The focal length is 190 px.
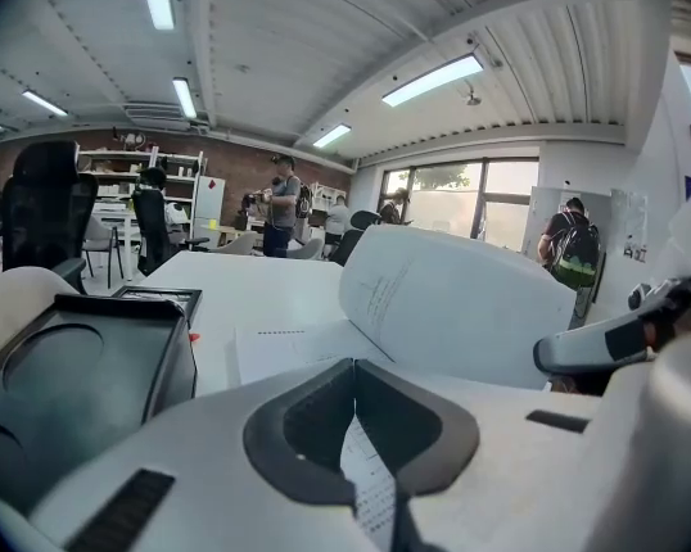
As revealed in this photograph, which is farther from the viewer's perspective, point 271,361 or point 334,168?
point 334,168

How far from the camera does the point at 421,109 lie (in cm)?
210.8

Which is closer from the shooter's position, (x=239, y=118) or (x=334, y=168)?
(x=239, y=118)

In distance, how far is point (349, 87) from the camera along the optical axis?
6.214 ft

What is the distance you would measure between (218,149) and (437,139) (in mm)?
4286

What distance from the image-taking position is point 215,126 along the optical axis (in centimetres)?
284.8

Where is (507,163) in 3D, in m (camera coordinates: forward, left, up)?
(2.197, -2.544, 1.733)

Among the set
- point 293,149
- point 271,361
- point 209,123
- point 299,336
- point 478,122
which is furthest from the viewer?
point 293,149

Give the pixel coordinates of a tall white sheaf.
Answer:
(463, 307)

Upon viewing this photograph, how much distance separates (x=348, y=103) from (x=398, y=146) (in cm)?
178.0

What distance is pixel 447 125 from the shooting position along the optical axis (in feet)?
7.556

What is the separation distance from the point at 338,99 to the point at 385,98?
869 millimetres

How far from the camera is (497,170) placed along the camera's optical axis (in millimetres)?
2351

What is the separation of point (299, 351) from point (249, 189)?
447.9cm

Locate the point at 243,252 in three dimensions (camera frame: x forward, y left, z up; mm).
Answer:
(1394, 789, 178)

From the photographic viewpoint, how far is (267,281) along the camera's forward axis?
45.2 centimetres

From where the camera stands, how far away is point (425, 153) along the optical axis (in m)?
3.114

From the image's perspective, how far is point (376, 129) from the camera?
2975 millimetres
